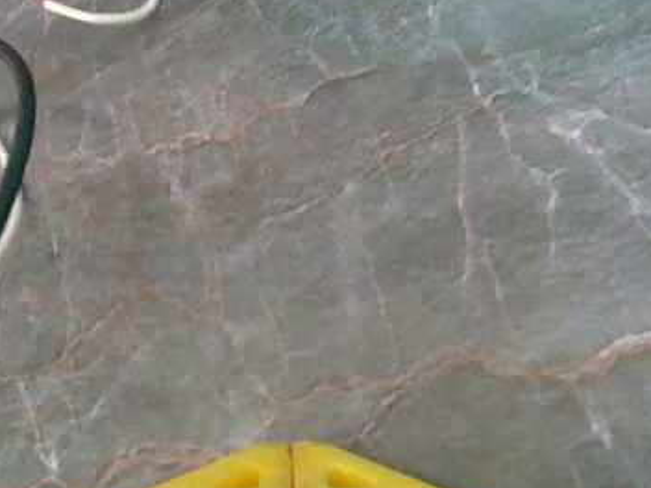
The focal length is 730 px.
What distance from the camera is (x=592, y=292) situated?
9.4cm

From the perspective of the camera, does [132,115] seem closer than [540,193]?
No

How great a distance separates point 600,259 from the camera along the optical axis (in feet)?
0.313

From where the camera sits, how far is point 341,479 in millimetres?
83

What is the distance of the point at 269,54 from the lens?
12.9 cm

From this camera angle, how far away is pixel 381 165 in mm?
112

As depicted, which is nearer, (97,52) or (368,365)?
(368,365)

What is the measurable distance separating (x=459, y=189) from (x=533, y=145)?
12 millimetres

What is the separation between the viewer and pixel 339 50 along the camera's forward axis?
0.123 metres

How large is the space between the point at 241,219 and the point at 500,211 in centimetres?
4.2

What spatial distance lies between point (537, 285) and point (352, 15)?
0.058 metres

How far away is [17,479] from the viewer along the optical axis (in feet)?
0.387

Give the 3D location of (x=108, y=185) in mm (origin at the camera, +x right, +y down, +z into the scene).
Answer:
(-40, -11, 132)

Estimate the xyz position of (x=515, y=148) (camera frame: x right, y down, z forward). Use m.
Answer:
(0.027, -0.014, 0.105)

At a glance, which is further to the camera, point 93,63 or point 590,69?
point 93,63

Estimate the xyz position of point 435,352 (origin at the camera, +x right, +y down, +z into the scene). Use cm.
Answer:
(1.5, 1.5, 9.9)

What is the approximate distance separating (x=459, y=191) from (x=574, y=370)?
30 millimetres

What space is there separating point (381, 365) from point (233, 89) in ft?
0.189

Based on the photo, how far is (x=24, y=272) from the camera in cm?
13.3

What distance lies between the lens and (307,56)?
12.5 centimetres
